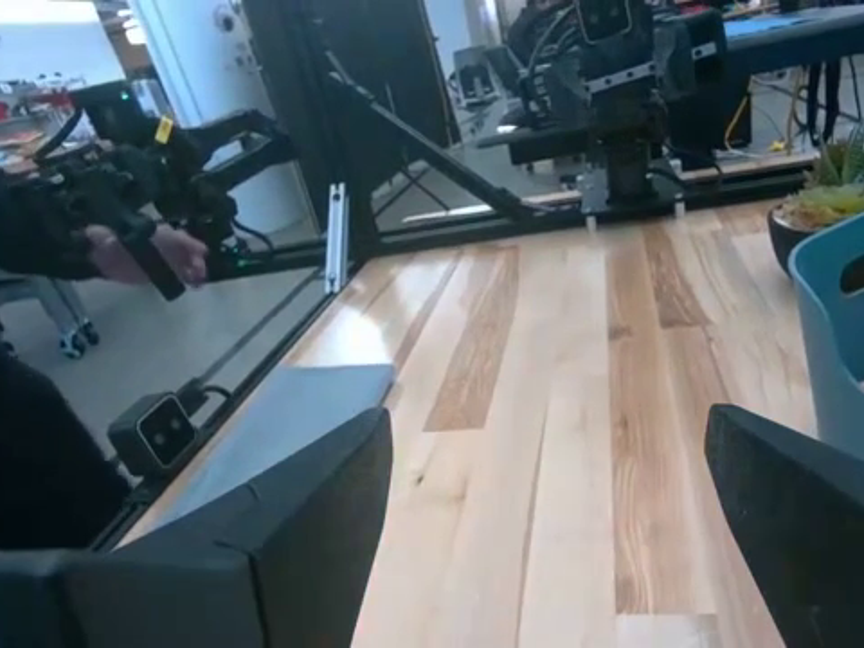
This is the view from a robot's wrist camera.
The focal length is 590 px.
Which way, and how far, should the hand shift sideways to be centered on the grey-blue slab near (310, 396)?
15.9 centimeters left.

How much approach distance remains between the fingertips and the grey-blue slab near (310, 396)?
32.3 centimeters.

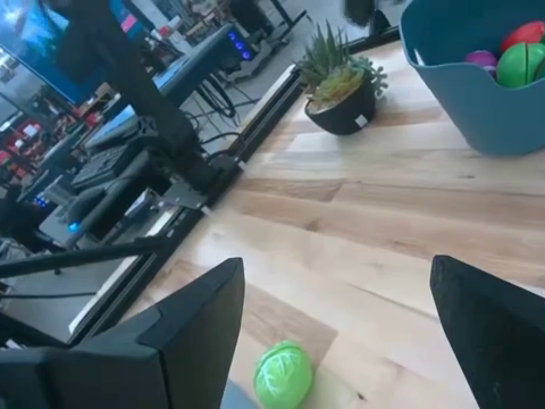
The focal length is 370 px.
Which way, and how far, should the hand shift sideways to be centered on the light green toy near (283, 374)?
2.6 centimeters left.

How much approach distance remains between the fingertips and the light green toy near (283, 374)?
12.1 centimeters.

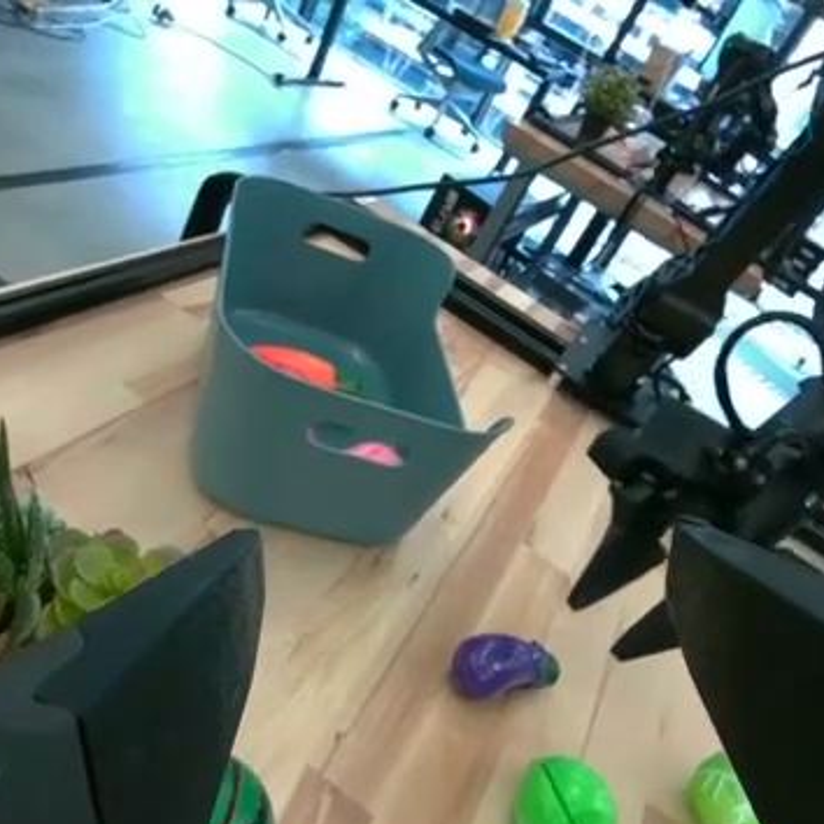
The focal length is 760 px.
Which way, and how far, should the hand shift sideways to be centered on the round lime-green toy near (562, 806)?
7.0 centimeters right.

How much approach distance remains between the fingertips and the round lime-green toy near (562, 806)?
17.7 centimeters.

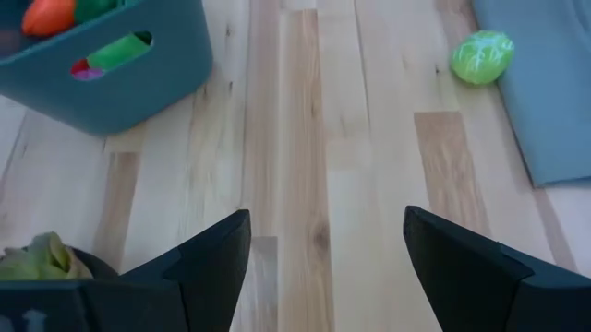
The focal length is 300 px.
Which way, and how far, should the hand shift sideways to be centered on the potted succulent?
15.7 centimeters left.

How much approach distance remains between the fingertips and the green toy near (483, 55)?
19.1 centimeters.

